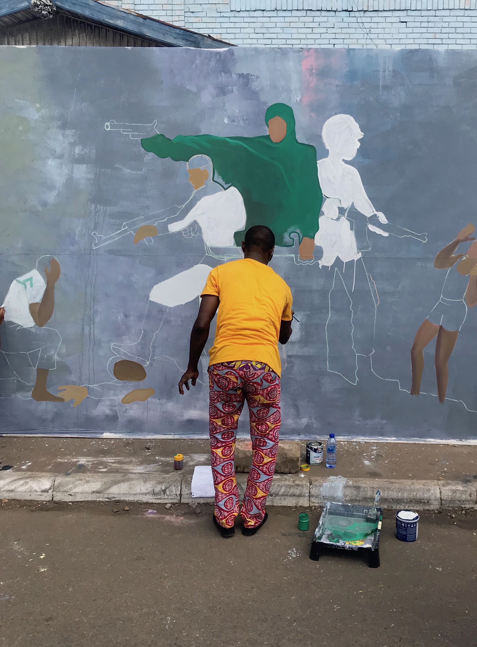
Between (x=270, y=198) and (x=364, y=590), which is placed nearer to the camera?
(x=364, y=590)

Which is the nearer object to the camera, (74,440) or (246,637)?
(246,637)

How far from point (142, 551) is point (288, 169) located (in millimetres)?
3322

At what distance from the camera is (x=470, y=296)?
492cm

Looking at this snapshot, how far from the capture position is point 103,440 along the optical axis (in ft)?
16.4

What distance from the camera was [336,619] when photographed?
2650 millimetres

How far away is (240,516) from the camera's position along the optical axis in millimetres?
3744

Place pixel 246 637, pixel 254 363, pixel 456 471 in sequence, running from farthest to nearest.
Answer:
pixel 456 471
pixel 254 363
pixel 246 637

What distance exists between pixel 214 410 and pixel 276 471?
1.01m

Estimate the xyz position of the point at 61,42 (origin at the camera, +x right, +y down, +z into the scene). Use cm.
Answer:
(-218, -346, 666)

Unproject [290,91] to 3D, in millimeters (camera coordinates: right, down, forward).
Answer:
(463, -2052, 4785)

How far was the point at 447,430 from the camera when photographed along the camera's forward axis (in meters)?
5.01

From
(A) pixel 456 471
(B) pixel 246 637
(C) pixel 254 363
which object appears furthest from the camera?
(A) pixel 456 471

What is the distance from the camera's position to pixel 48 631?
8.37 feet

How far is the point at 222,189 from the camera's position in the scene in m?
4.85

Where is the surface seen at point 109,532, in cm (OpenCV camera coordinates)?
(-85, 137, 356)

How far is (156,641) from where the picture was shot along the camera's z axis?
250 centimetres

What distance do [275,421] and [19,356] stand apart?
109 inches

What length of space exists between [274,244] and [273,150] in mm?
1400

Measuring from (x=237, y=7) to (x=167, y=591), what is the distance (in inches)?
356

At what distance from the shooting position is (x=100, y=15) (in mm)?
5340

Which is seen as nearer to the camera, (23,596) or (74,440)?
(23,596)

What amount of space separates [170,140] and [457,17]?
6802mm
